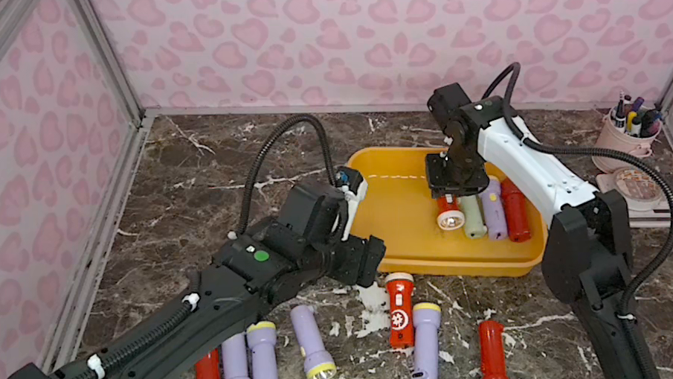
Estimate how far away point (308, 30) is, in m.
1.11
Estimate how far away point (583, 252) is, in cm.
64.9
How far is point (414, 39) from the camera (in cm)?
113.6
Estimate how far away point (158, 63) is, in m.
1.18
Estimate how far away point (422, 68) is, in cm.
118.4
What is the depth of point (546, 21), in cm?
110.5
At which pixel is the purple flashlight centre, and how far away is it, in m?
(426, 316), 0.894 m
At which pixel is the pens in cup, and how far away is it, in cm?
(630, 116), 102.2 cm
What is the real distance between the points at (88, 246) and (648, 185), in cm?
108.3
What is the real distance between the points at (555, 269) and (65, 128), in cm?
87.8
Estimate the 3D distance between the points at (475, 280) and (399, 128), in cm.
38.3
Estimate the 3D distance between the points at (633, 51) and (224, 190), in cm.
88.7
